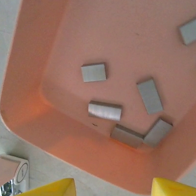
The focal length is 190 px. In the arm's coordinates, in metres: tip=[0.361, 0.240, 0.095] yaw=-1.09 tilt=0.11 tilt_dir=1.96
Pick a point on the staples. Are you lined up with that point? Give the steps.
Staples: pixel (150, 95)
Where the gripper would land: (121, 119)
Gap right in the picture ≈ 0.021 m
Gap up in the picture ≈ 0.022 m
Picture right, in the arm's axes = (cos(yaw), sin(yaw)) = (cos(-1.09), sin(-1.09)) = (0.462, -0.887)
Picture up, in the arm's axes = (-sin(yaw), cos(yaw)) = (0.887, 0.462)
Move = gap right * picture right + gap up * picture up = 0.021 * (0.462, -0.887) + 0.022 * (0.887, 0.462) = (0.029, -0.008) m
Target = tip + move = (0.361, 0.240) + (0.029, -0.008) = (0.390, 0.232) m
Distance to move = sqrt(0.029^2 + (-0.008)^2) = 0.030 m
Lined up (within 0.02 m)? 0.030 >= 0.02, so no
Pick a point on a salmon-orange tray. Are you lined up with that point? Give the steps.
Salmon-orange tray: pixel (29, 61)
Where the gripper would land: (121, 119)
Gap right in the picture ≈ -0.061 m
Gap up in the picture ≈ 0.050 m
Picture right, in the arm's axes = (cos(yaw), sin(yaw)) = (cos(-1.09), sin(-1.09)) = (0.462, -0.887)
Picture up, in the arm's axes = (-sin(yaw), cos(yaw)) = (0.887, 0.462)
Move = gap right * picture right + gap up * picture up = -0.061 * (0.462, -0.887) + 0.050 * (0.887, 0.462) = (0.016, 0.077) m
Target = tip + move = (0.361, 0.240) + (0.016, 0.077) = (0.377, 0.317) m
Distance to move = sqrt(0.016^2 + 0.077^2) = 0.079 m
Lined up (within 0.02 m)? 0.079 >= 0.02, so no
